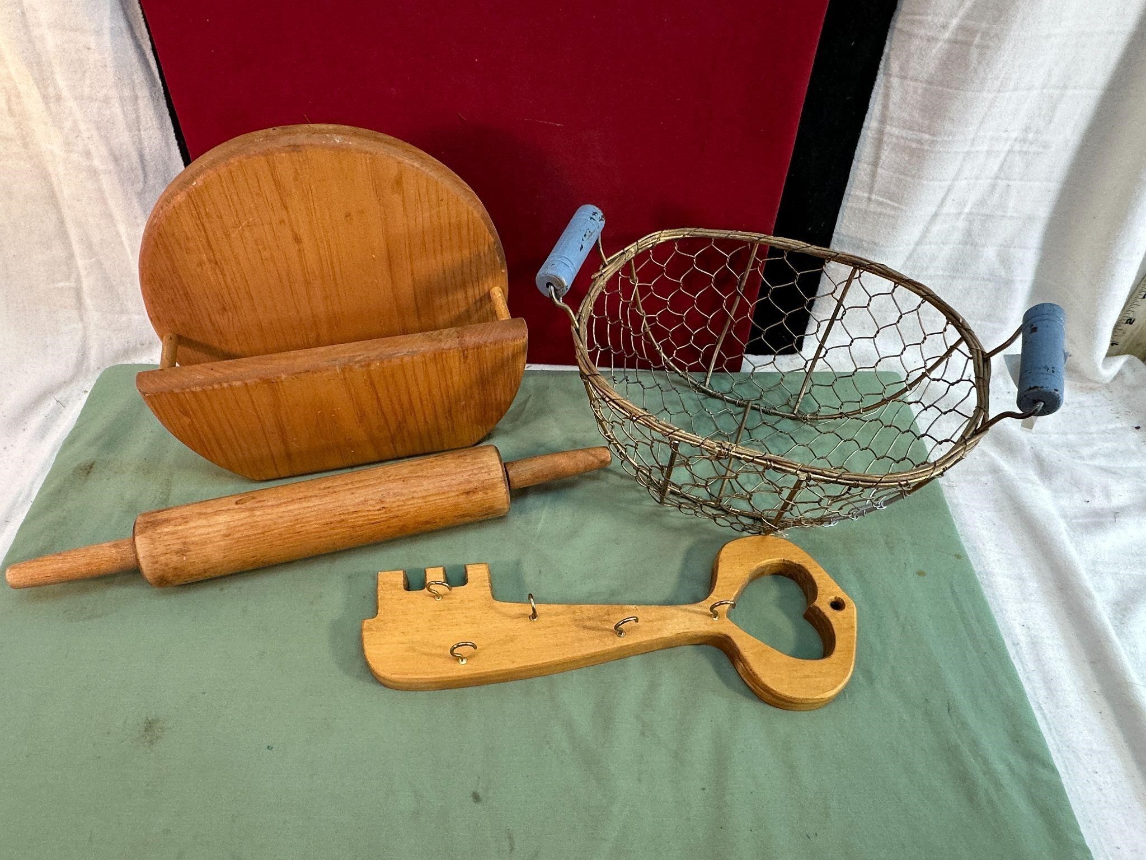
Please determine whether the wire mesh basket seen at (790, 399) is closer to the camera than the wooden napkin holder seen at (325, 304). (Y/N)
N
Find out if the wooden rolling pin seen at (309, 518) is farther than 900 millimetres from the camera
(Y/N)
N
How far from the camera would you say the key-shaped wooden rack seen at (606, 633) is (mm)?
646 millimetres
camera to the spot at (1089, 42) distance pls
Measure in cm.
72.3 centimetres
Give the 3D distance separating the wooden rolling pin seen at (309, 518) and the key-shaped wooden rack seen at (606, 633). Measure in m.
0.206 metres
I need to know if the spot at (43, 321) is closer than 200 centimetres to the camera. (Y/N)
Y
